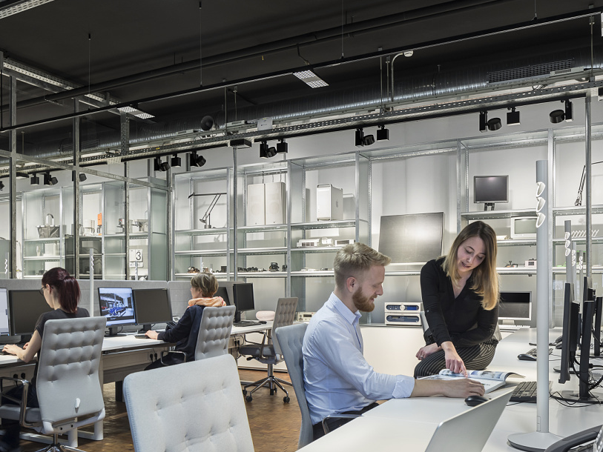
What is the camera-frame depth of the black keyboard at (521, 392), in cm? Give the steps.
Edges: (510, 398), (536, 397)
True size parallel to the image plane: about 9.6 cm
Apparent size = sqrt((536 - 510)^2 + (398 - 397)^2) = 26 px
Focal length: about 590 px
Distance from the camera = focal length * true size / apparent size = 590 * 9.6 / 26 = 217.8 cm
